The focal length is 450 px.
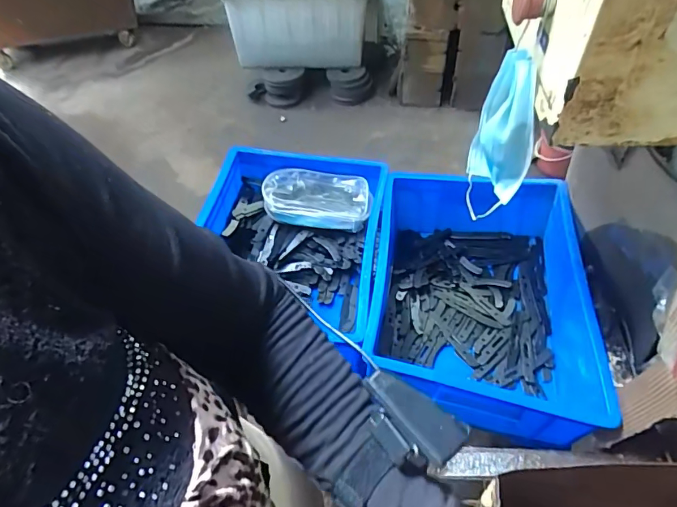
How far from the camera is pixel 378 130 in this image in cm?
206.6

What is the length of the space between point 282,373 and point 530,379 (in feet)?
1.551

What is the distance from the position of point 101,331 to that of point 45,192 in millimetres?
62

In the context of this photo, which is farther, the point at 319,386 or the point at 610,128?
the point at 610,128

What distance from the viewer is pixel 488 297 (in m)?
0.752

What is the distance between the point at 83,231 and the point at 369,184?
0.658m

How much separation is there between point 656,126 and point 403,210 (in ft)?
1.548

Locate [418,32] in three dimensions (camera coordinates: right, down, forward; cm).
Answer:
(32.5, -89.8, 181.8)

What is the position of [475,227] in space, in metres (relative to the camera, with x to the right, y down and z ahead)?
(0.259, -0.049, 0.845)

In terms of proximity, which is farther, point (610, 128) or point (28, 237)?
point (610, 128)

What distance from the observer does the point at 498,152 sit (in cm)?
50.4

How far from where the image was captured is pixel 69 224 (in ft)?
0.637

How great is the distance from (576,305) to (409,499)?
1.512 ft

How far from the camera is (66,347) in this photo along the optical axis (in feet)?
0.580

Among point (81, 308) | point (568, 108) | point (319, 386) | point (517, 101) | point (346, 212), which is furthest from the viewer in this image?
point (346, 212)

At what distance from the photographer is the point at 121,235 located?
0.223m

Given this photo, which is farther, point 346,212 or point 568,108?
point 346,212

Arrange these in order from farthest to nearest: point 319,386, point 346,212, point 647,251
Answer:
point 346,212
point 647,251
point 319,386

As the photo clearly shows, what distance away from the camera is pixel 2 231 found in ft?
0.551

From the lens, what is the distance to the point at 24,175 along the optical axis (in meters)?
0.177

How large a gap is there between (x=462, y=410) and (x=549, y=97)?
0.374 metres

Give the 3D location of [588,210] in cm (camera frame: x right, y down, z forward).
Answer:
(37.1, -6.4, 66.4)

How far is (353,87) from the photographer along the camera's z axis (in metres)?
2.097
